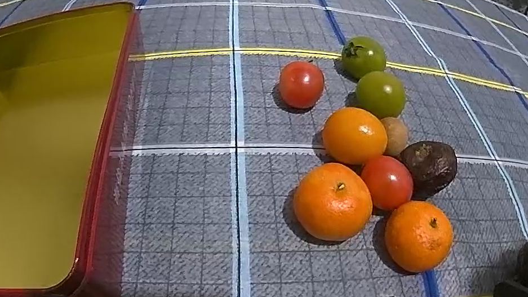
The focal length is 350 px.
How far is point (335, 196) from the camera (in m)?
0.156
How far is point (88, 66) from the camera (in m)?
0.270
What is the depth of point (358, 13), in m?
0.334
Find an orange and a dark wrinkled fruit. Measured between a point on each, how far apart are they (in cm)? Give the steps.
Orange: pixel (332, 200), depth: about 15.6 cm
Dark wrinkled fruit: pixel (432, 164), depth: about 17.3 cm
Offset across the image: about 7.3 cm
Depth offset = 17.3 - 15.6 = 1.7 cm
Total distance = sqrt(offset across the image^2 + depth offset^2) = sqrt(7.3^2 + 1.7^2) = 7.5 cm
